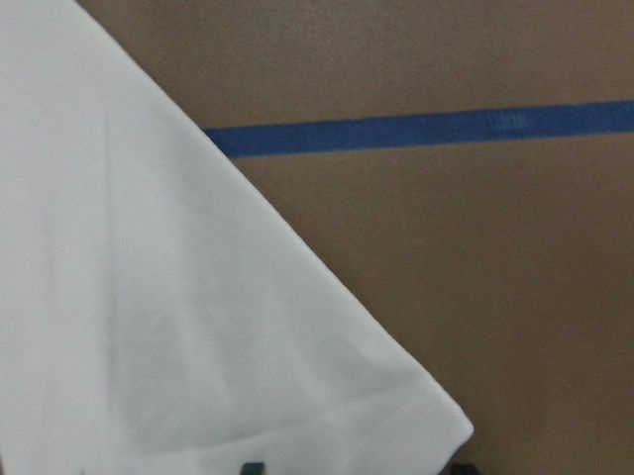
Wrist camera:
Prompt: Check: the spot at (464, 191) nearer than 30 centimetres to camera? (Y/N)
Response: Y

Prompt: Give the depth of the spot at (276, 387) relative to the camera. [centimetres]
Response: 15.1 centimetres

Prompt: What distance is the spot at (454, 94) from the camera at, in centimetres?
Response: 14.8 centimetres

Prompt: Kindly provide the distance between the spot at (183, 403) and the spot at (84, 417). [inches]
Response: 1.3 inches

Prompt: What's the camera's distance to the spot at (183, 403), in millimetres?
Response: 150 millimetres

